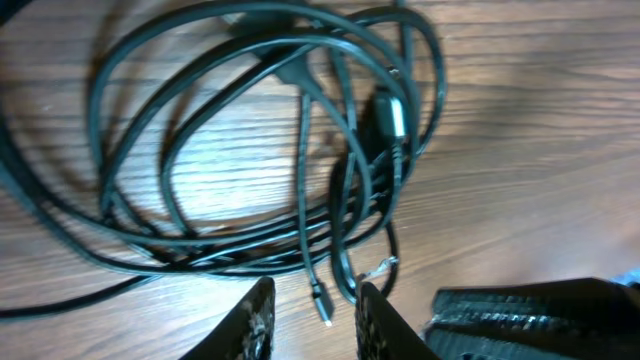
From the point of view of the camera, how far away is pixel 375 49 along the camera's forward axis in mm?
130

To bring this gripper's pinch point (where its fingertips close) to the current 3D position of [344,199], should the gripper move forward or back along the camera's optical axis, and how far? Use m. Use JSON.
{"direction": "forward", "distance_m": 0.073}

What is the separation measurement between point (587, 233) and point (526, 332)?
0.361 metres

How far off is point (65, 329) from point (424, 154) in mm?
220

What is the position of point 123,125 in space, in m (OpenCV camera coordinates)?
(-0.071, -0.020, 0.116)

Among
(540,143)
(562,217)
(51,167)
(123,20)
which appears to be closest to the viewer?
(123,20)

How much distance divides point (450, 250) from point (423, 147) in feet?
0.486

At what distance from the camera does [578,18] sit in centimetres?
16.0

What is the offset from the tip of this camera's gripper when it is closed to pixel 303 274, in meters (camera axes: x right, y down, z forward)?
(-0.011, 0.031, 0.128)

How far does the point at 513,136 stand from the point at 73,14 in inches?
8.86

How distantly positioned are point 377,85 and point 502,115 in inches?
3.66

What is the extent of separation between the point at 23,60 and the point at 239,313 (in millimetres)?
97

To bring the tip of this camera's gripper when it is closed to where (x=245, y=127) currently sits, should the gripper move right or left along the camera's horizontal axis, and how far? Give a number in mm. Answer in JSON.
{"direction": "left", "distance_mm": 30}

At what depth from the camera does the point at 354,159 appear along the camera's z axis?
0.521 ft

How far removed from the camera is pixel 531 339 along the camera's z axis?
0.413 feet

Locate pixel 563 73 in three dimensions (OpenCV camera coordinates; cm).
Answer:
(13.8, -6.1, 18.4)

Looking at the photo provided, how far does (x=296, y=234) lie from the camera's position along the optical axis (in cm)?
18.6

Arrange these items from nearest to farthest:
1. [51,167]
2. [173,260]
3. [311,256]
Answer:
[51,167] → [173,260] → [311,256]

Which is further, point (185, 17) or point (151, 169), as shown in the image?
point (151, 169)

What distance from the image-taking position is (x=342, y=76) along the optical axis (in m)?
0.130

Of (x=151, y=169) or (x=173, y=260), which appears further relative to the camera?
(x=173, y=260)

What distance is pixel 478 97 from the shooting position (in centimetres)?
17.1

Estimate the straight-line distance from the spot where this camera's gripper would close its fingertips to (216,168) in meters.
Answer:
0.075

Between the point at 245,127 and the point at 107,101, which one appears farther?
the point at 245,127

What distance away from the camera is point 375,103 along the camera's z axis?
0.478 feet

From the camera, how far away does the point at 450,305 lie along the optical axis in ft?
0.538

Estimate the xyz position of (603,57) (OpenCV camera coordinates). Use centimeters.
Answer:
(16.4, -7.1, 18.7)
